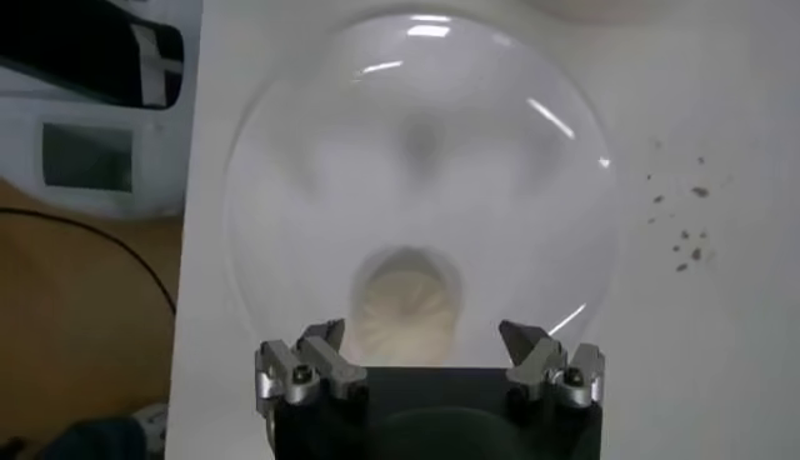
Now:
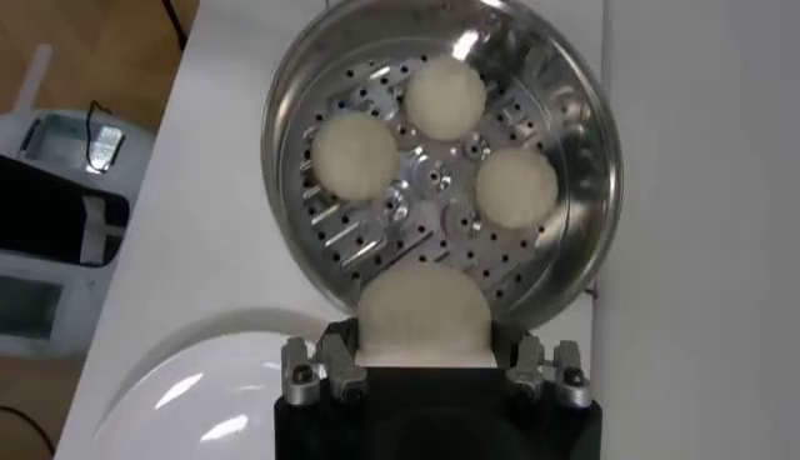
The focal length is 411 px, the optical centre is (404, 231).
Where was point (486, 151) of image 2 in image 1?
out of view
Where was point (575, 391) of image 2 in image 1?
on the gripper
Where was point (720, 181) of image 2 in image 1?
out of view
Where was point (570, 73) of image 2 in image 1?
out of view
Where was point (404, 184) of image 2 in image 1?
out of view
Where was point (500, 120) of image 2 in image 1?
out of view
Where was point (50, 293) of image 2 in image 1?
[121, 142]
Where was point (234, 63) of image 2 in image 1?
out of view
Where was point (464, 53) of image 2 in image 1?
out of view
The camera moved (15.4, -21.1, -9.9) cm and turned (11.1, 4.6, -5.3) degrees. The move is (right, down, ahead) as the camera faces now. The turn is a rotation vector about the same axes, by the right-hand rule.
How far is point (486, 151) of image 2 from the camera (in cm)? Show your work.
Same point in image 1: out of view, so can't triangulate
Depth ≈ 39.8 cm
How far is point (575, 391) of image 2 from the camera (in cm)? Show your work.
Same point in image 1: it moves with the camera, so can't triangulate
Depth ≈ 14.7 cm
